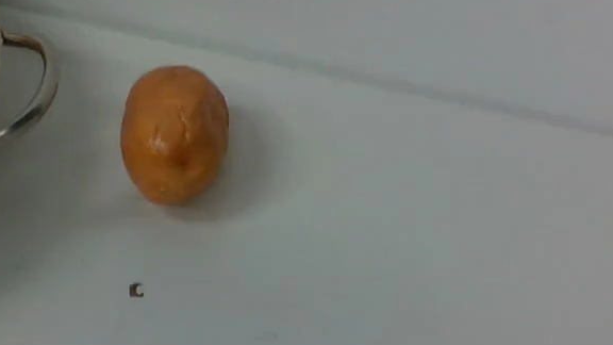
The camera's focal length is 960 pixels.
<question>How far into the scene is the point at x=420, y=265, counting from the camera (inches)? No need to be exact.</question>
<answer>Close to 22 in.</answer>
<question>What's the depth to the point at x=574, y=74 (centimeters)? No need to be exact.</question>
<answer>61 cm, roughly.</answer>
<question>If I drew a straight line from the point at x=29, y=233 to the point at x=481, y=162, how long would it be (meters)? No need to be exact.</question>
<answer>0.28 m or so.</answer>
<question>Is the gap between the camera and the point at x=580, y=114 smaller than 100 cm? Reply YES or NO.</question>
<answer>YES</answer>
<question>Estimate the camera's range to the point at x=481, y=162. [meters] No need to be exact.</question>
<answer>It's about 0.61 m away.</answer>
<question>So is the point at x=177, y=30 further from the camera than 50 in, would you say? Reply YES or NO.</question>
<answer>NO</answer>
